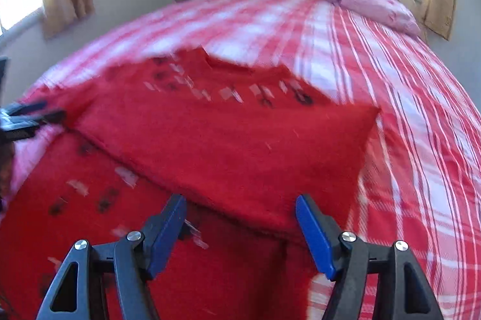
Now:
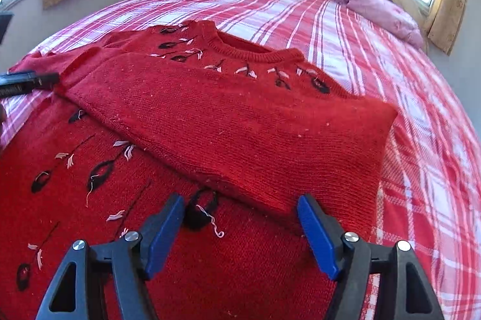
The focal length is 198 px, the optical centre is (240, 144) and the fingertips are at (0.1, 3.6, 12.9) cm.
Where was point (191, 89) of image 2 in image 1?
[182, 117]
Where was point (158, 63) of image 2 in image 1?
[152, 96]
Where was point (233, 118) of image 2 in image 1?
[217, 141]
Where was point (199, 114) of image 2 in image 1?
[188, 140]
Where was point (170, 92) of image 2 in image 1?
[163, 122]
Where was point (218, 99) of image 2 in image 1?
[205, 124]
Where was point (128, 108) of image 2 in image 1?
[128, 139]
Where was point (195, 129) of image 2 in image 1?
[185, 153]
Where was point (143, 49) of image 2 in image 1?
[138, 82]
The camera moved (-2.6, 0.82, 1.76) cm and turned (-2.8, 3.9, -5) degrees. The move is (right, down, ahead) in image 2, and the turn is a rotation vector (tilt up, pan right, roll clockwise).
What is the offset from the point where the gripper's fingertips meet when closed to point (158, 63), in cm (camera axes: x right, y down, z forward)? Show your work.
In image 1: (152, 96)
Lens distortion: too large to triangulate
Depth by eye ≈ 19.4 cm
Right of the camera ≈ -9.1 cm
Down from the camera ≈ -9.0 cm
Offset = (right, down, depth) - fingertips = (-9.1, -9.0, 19.4) - (0.1, 3.6, 12.9) = (-9.2, -12.6, 6.5) cm
Between the fingers? no
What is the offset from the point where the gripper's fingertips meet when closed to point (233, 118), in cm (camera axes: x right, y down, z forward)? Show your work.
In image 1: (217, 141)
Lens distortion: small
Corrected for the turn = (217, 141) rotated by (2.8, -3.9, 5) degrees = (204, 129)
Shift in x = 204 - 233 = -29 px
Pixels from centre = 204 - 240 = -36 px
Depth = (focal length × move right - pixels from centre × move ahead) / shift = (198 × (-2.6) - (-36) × 1.76) / (-29) = (-514.8 - (-63.36)) / (-29) = -451.44 / (-29) = 15.6 cm
Right of the camera = (x - centre x) × depth / focal length = (233 - 240) × 15.6 / 198 = -0.6 cm
Down from the camera = (y - centre y) × depth / focal length = (118 - 144) × 15.6 / 198 = -2.0 cm
Offset = (right, down, depth) - fingertips = (-0.6, -2.0, 15.6) - (0.1, 3.6, 12.9) = (-0.7, -5.6, 2.7) cm
Between the fingers? no
